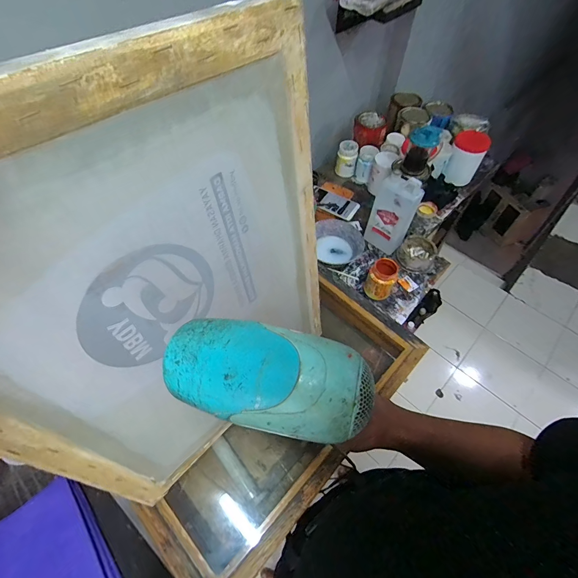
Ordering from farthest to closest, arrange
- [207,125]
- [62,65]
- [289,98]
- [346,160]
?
1. [346,160]
2. [289,98]
3. [207,125]
4. [62,65]

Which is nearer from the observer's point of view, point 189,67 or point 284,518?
point 189,67

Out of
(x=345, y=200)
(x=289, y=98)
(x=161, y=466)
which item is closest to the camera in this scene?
(x=289, y=98)

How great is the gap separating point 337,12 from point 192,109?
2.991 ft

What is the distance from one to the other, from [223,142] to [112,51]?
8.7 centimetres

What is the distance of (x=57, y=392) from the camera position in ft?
0.799

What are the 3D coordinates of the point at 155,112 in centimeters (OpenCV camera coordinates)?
(-8.4, -11.1, 19.9)

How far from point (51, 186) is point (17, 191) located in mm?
16

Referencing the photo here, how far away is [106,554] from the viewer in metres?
0.513

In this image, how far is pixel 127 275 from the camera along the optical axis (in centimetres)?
23.9

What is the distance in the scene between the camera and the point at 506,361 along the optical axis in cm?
153.0

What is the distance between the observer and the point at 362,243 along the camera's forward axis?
847mm

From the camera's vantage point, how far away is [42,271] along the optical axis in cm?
19.4

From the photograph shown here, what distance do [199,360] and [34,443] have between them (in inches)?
6.39

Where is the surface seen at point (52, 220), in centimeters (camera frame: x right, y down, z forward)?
(-14.0, -4.1, 18.7)

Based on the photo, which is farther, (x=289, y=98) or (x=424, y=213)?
(x=424, y=213)

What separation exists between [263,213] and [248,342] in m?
0.150

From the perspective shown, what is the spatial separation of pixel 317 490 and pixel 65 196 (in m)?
0.458

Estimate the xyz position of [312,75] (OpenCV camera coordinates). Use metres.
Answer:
(0.074, -0.672, 0.992)

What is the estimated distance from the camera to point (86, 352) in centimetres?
24.5

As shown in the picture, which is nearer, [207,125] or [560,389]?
[207,125]

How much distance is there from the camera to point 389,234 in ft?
2.759

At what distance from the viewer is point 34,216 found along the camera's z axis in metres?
0.180
